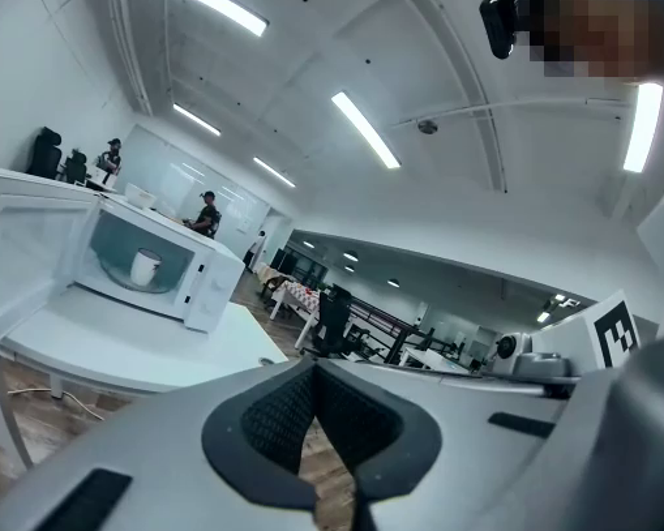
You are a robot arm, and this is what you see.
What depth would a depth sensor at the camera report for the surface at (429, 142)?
262.2 centimeters.
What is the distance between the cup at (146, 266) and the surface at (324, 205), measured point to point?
505.1 centimeters.
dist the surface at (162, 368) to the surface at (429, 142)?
365.1 centimeters.
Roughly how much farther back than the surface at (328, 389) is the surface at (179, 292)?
37.0 centimeters.
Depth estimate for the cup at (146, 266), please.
41.6 centimeters.
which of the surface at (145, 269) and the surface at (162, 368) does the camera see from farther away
The surface at (145, 269).
